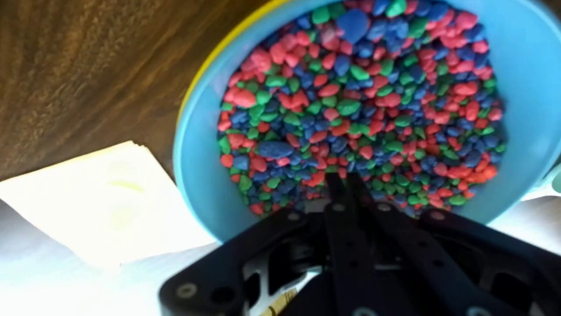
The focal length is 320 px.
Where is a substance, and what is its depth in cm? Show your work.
Pixel: (350, 109)
Edges: (221, 107), (501, 107)
Size in the image = 501 - 221 = 280 px
True size ≈ 13.8 cm
Distance = focal length * true size / size in the image = 320 * 13.8 / 280 = 15.8 cm
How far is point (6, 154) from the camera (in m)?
0.215
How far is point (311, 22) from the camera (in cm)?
12.4
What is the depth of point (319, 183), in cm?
19.0
